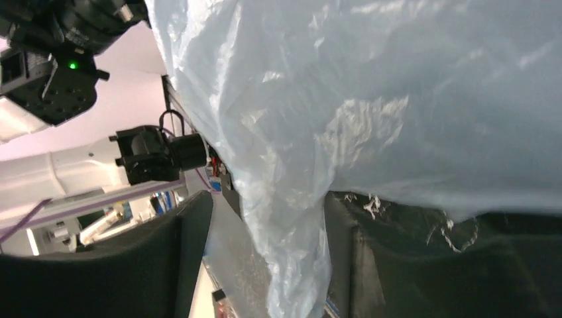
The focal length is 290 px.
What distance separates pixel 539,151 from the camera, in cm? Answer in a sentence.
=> Pixel 539,151 sits 11.4cm from the camera.
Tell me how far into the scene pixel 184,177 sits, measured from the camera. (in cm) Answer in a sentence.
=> The scene depth at pixel 184,177 is 72.0cm.
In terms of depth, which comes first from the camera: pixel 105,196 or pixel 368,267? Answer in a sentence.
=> Comparing how far pixel 105,196 and pixel 368,267 are from the camera, the nearer is pixel 368,267.
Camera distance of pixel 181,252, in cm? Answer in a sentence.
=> Pixel 181,252 has a depth from the camera of 9.6cm.
